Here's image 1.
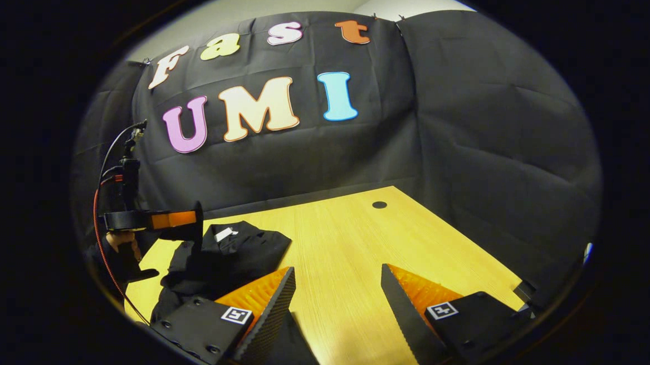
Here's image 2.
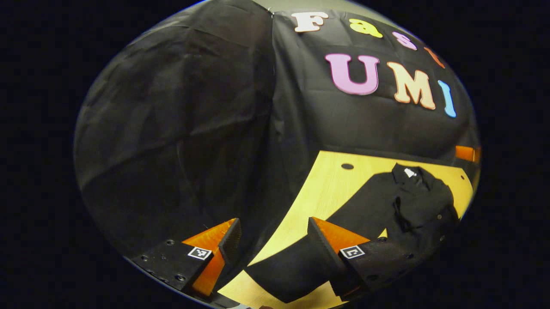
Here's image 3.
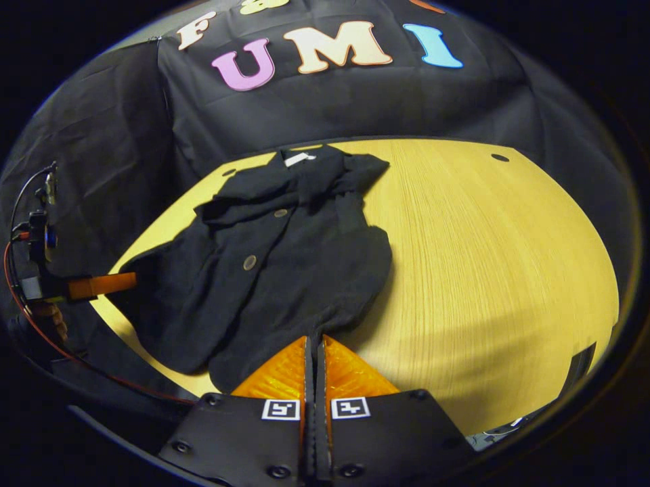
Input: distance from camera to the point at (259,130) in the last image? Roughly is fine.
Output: The distance between the lens and the point at (259,130) in the last image is 854mm.
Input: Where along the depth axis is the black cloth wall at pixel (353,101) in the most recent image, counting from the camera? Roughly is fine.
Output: The distance between the lens and the black cloth wall at pixel (353,101) in the most recent image is 695mm.
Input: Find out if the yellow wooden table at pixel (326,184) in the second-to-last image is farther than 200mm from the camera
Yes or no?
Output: Yes
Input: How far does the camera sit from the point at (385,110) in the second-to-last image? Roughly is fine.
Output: Measured from the camera, the point at (385,110) in the second-to-last image is 517mm away.
